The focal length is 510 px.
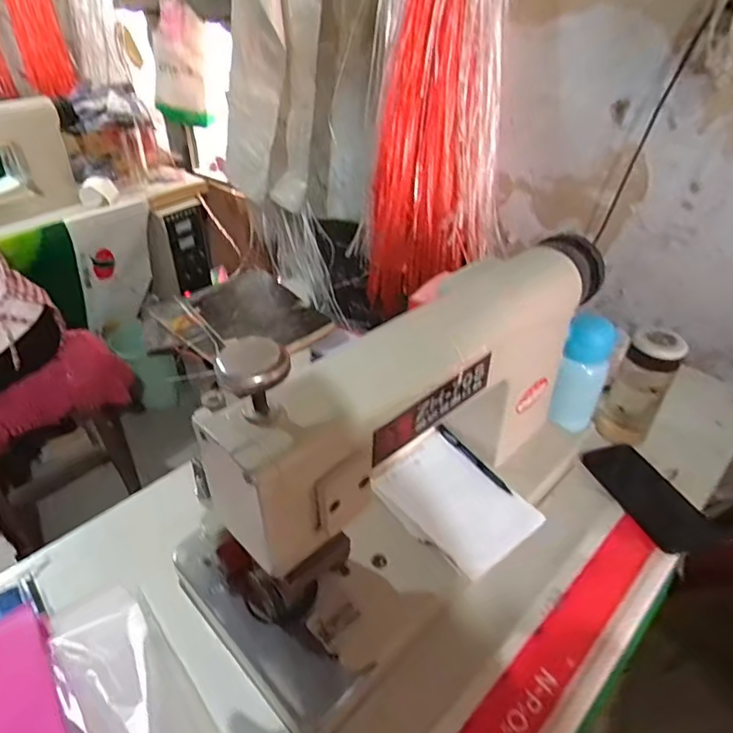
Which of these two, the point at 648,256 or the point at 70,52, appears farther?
the point at 70,52

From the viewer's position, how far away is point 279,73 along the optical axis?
1.316 metres

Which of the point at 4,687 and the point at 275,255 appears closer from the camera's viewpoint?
the point at 4,687

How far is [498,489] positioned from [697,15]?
0.765 metres

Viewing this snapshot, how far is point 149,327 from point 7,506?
62.8 cm

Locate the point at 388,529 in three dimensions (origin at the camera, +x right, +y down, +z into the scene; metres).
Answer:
(0.024, 0.183, 0.578)

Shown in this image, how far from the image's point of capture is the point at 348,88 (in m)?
1.257

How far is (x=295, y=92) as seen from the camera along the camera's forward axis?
1.328 meters

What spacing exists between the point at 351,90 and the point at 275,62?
230mm

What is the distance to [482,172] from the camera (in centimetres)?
104.8

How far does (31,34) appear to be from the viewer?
2005mm

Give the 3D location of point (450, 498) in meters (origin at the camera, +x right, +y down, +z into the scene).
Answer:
(0.100, 0.160, 0.627)

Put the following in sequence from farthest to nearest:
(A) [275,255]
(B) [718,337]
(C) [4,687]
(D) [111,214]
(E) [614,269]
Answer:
1. (A) [275,255]
2. (D) [111,214]
3. (E) [614,269]
4. (B) [718,337]
5. (C) [4,687]

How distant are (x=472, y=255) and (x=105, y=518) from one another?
85.3 cm

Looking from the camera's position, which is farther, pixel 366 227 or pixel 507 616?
pixel 366 227

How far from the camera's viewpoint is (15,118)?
4.467 ft

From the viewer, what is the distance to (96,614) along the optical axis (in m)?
0.550

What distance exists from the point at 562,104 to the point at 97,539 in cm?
106.3

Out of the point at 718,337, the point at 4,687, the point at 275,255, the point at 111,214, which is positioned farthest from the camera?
the point at 275,255

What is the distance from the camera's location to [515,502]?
2.030ft

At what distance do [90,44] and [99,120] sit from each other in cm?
53.1

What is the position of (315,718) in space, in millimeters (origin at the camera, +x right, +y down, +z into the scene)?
(-45, 305, 443)

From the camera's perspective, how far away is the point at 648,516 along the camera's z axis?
0.999 metres
